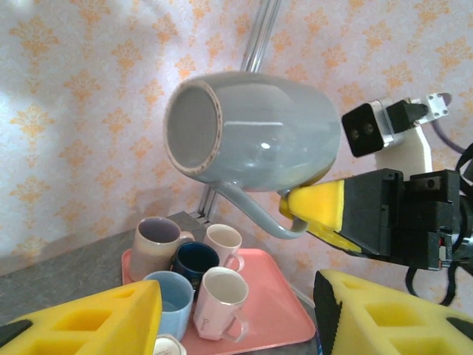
**Would a 3 centimetres gap between the fingers be too small for the white mug located at column 224, row 291?
1. Yes 2. No**
1. Yes

**which way does the white mug located at column 224, row 291 move in the image to get to the light blue mug located at column 244, row 131, up or down?
1. down 2. up**
2. up

**Quick one: in the image, is the handle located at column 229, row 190 down or up from the light blue mug located at column 244, row 131?
1. up 2. down**
2. down

